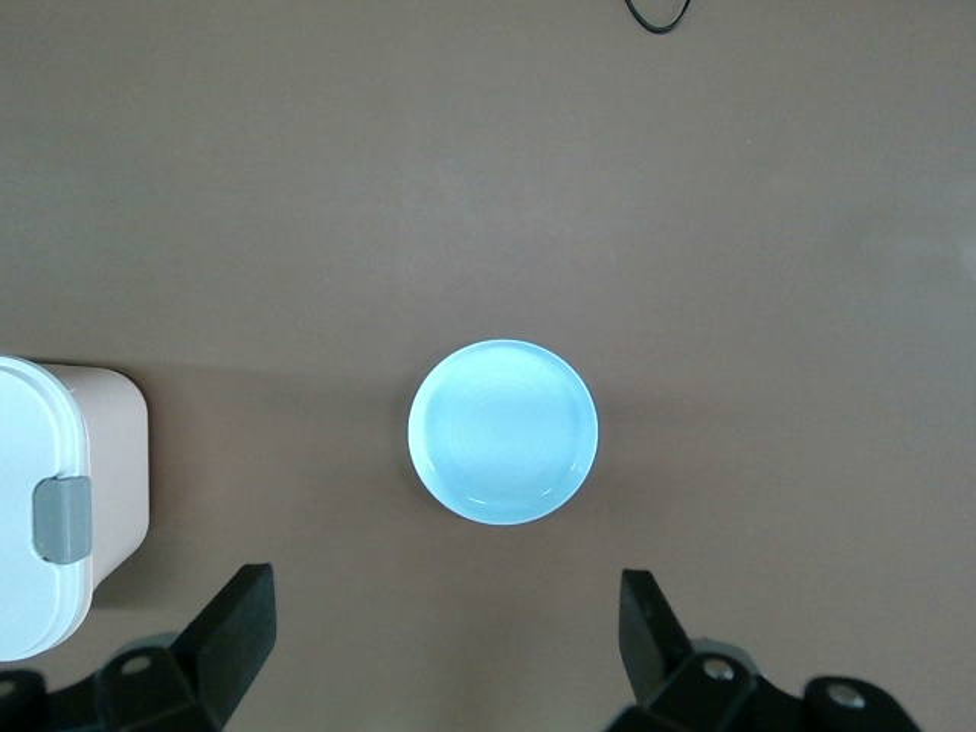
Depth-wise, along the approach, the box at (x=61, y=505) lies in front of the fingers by 10.7 inches.
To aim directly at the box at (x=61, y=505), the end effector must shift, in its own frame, down.
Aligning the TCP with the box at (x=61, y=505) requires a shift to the left.
